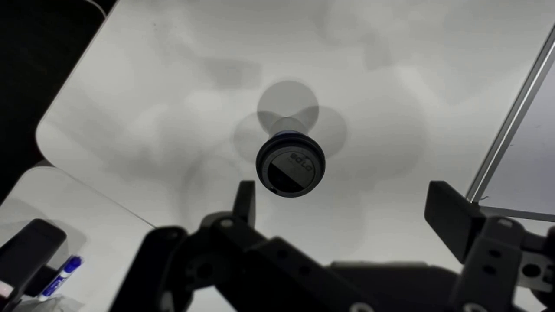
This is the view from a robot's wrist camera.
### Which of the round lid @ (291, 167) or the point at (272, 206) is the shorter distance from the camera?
The round lid @ (291, 167).

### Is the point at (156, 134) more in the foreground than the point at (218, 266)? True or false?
False.

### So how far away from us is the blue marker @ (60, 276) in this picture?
51.7 cm.

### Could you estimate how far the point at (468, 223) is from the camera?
12.6 cm.

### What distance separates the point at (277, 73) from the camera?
40.5 cm.

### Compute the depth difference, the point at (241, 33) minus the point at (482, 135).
-7.3 cm.

